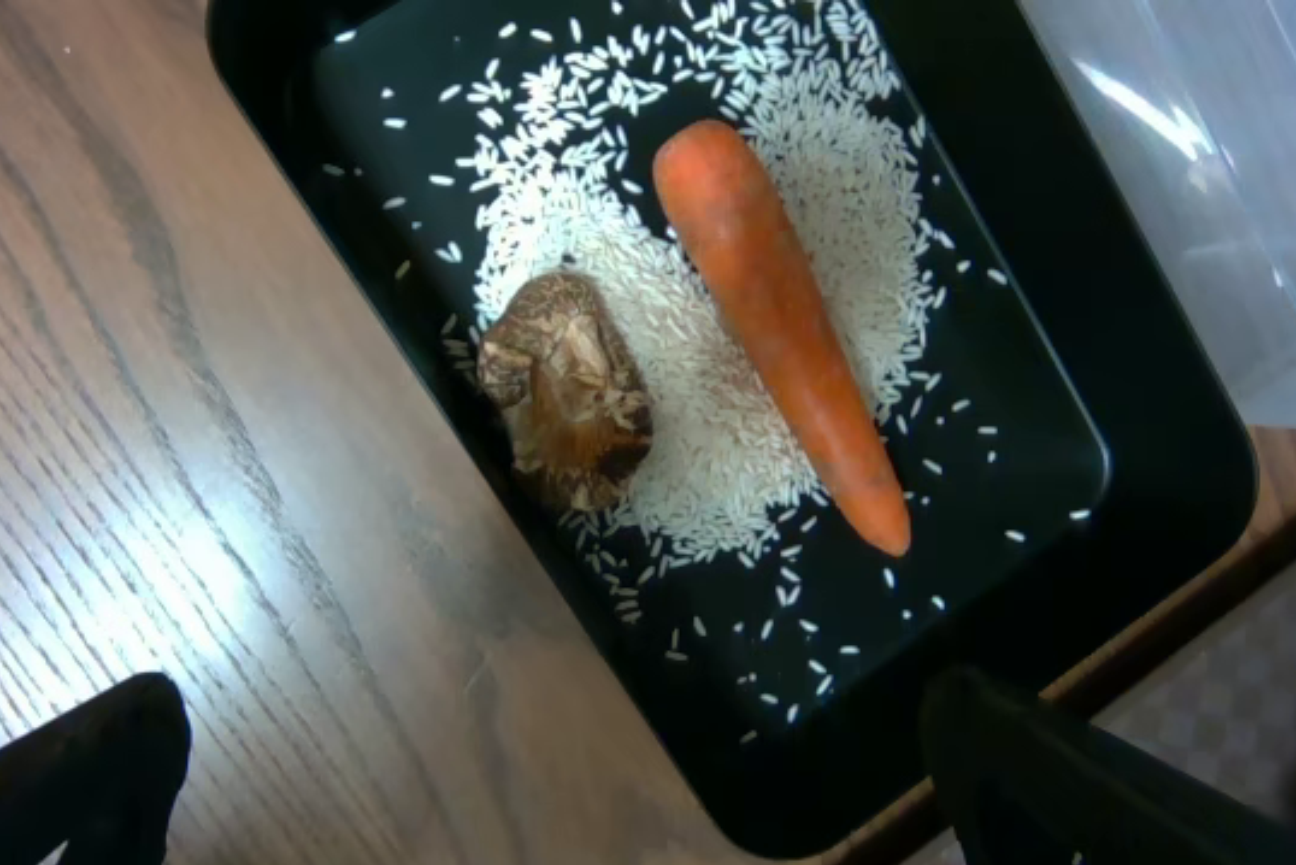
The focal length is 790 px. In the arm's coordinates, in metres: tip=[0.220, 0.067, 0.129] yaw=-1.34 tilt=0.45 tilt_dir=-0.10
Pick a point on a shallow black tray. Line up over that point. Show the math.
Shallow black tray: at (1133, 454)
Going straight down, the gripper lands at: (480, 529)
Error right in the picture ≈ 0.209 m
Error up in the picture ≈ 0.024 m
Picture right, in the arm's axes = (cos(yaw), sin(yaw)) = (cos(-1.34), sin(-1.34)) = (0.229, -0.973)
Picture up, in the arm's axes = (-sin(yaw), cos(yaw)) = (0.973, 0.229)
Move = error right × picture right + error up × picture up = 0.209 × (0.229, -0.973) + 0.024 × (0.973, 0.229) = (0.071, -0.198) m
Goal = tip + move = (0.220, 0.067) + (0.071, -0.198) = (0.291, -0.131) m
Distance to move = √(0.071² + (-0.198)²) = 0.210 m
Lined up already (within 0.02 m)? 0.210 ≥ 0.02, so no
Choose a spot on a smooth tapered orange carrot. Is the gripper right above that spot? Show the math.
Smooth tapered orange carrot: at (721, 201)
Going straight down, the gripper lands at: (480, 529)
Error right in the picture ≈ 0.061 m
Error up in the picture ≈ 0.093 m
Picture right, in the arm's axes = (cos(yaw), sin(yaw)) = (cos(-1.34), sin(-1.34)) = (0.229, -0.973)
Picture up, in the arm's axes = (-sin(yaw), cos(yaw)) = (0.973, 0.229)
Move = error right × picture right + error up × picture up = 0.061 × (0.229, -0.973) + 0.093 × (0.973, 0.229) = (0.104, -0.038) m
Goal = tip + move = (0.220, 0.067) + (0.104, -0.038) = (0.324, 0.029) m
Distance to move = √(0.104² + (-0.038)²) = 0.111 m
Lined up (within 0.02 m)? 0.111 ≥ 0.02, so no
